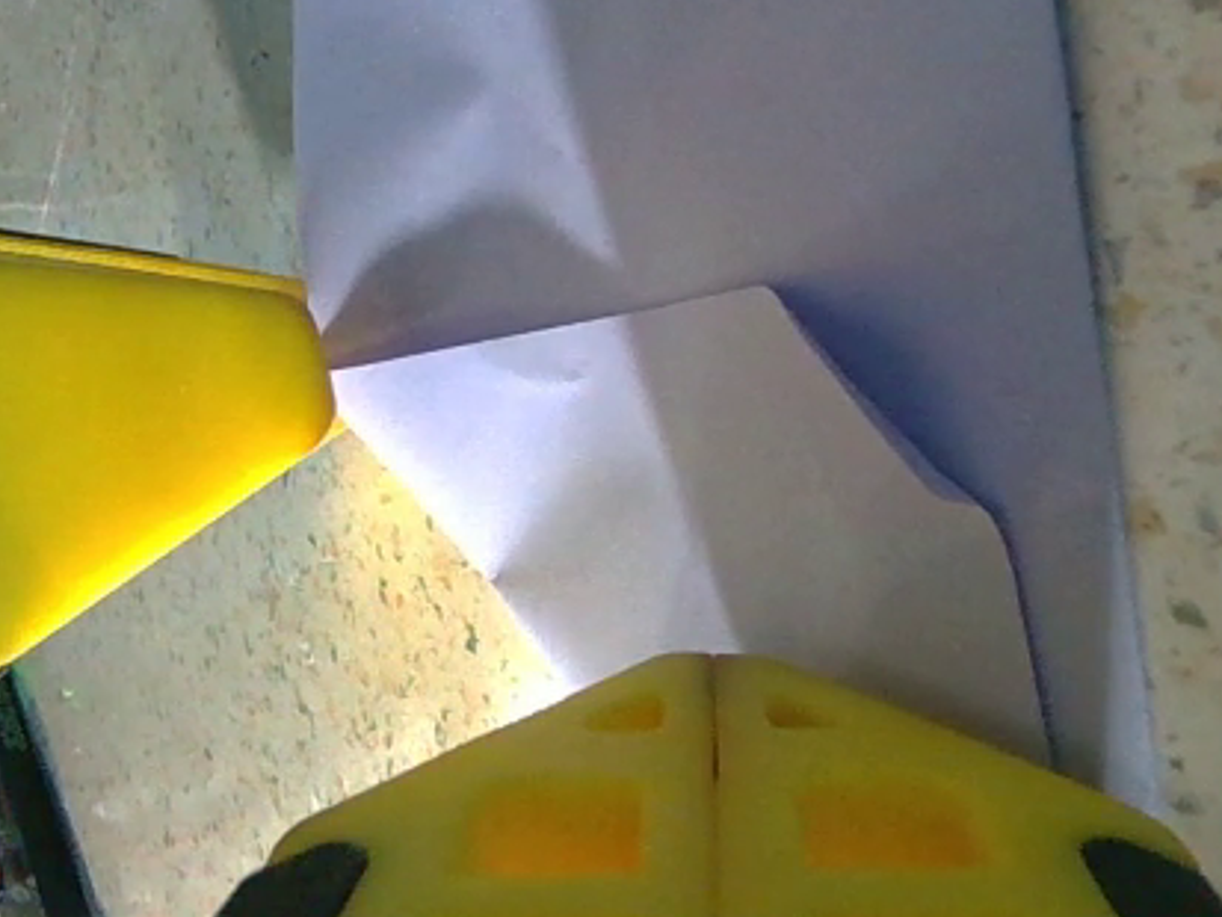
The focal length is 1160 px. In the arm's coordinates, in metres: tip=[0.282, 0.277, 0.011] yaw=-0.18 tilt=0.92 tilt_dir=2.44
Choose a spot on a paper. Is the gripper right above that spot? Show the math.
Paper: pixel (676, 1)
Where the gripper would land: (777, 695)
Error right in the picture ≈ -0.009 m
Error up in the picture ≈ 0.059 m
Picture right, in the arm's axes = (cos(yaw), sin(yaw)) = (cos(-0.18), sin(-0.18)) = (0.984, -0.179)
Picture up, in the arm's axes = (-sin(yaw), cos(yaw)) = (0.179, 0.984)
Move = error right · picture right + error up · picture up = -0.009 · (0.984, -0.179) + 0.059 · (0.179, 0.984) = (0.002, 0.060) m
Goal = tip + move = (0.282, 0.277) + (0.002, 0.060) = (0.284, 0.337) m
Distance to move = √(0.002² + 0.060²) = 0.060 m
Lined up (within 0.02 m)? 0.060 ≥ 0.02, so no
